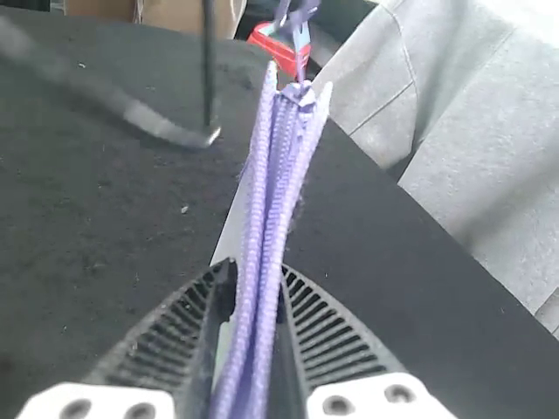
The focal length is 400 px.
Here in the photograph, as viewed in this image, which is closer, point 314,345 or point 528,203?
point 314,345

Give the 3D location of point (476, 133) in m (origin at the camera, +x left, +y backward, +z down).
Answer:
(-0.293, -0.574, -0.102)

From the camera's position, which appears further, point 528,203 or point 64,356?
point 528,203

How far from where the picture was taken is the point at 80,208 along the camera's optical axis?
0.321m

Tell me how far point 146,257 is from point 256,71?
1.370ft

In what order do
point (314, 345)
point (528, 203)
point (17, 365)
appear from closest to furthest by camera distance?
point (314, 345)
point (17, 365)
point (528, 203)

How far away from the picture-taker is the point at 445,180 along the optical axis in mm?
621

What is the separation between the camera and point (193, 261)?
1.056 ft

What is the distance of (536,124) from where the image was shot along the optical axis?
1.728 feet

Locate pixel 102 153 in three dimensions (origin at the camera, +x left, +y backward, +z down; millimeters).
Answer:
(164, -376, -49)

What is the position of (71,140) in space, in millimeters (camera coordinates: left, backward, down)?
(193, -374, -61)

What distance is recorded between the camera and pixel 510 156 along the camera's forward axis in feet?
1.822

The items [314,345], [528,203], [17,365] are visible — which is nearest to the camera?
[314,345]

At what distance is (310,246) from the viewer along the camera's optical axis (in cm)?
38.5

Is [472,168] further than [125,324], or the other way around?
[472,168]

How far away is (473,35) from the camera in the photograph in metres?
0.556

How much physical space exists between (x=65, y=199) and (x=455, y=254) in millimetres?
414

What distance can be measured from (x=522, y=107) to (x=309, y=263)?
39.2cm

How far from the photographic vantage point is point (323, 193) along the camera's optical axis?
17.99 inches

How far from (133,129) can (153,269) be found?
0.596ft

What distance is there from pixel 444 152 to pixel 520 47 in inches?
6.63

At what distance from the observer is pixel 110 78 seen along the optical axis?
18.60 inches

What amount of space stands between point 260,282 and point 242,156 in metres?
0.348
